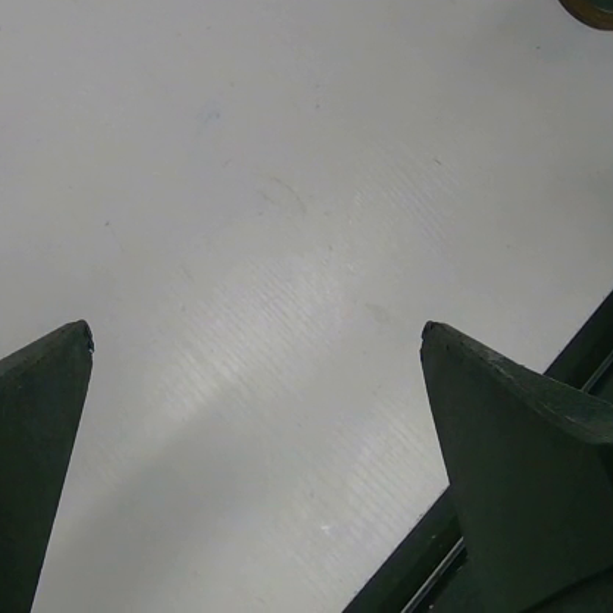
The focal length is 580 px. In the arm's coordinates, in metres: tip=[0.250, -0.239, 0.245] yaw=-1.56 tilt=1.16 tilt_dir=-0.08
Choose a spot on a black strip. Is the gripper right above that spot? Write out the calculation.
Black strip: pixel (416, 557)
Spot straight below the gripper: (187, 389)
Offset right in the image ~ 0.154 m
Offset up in the image ~ -0.107 m
Image right, in the arm's axes = (cos(yaw), sin(yaw)) = (cos(-1.56), sin(-1.56)) = (0.011, -1.000)
Image up, in the arm's axes = (-sin(yaw), cos(yaw)) = (1.000, 0.011)
Move = offset right * image right + offset up * image up = 0.154 * (0.011, -1.000) + (-0.107) * (1.000, 0.011) = (-0.105, -0.155) m
Goal = tip + move = (0.250, -0.239) + (-0.105, -0.155) = (0.145, -0.394) m
Length of the move = sqrt((-0.105)**2 + (-0.155)**2) = 0.187 m
Lined up (within 0.02 m)? 0.187 >= 0.02, so no
